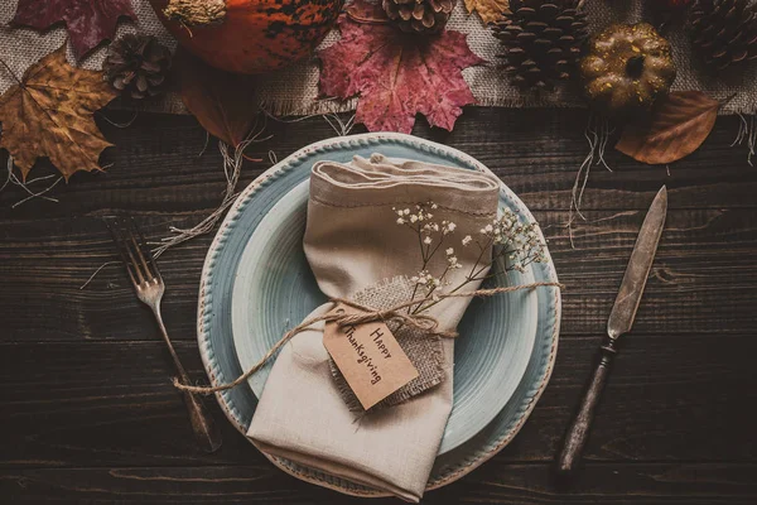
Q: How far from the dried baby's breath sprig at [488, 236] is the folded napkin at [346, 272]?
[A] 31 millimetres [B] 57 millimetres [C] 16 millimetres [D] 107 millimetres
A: D
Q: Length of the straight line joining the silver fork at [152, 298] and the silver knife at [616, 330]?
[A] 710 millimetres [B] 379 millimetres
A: B
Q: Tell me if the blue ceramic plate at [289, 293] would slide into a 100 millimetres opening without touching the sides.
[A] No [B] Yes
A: A
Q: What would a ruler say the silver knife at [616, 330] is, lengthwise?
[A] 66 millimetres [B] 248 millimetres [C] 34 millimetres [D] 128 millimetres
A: B
